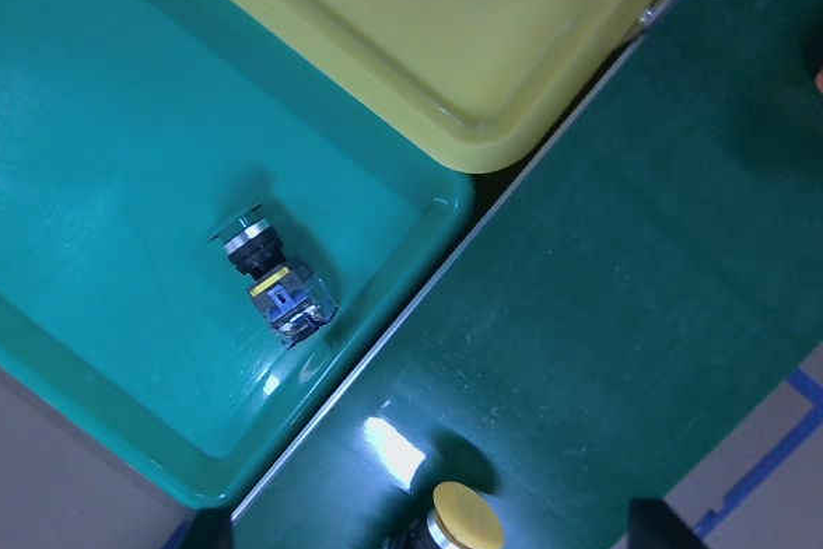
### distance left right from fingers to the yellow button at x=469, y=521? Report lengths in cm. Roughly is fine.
3 cm to the right.

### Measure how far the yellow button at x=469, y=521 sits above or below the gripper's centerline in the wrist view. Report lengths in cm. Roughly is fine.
6 cm down.

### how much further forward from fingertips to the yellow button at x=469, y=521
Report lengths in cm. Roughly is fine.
13 cm.

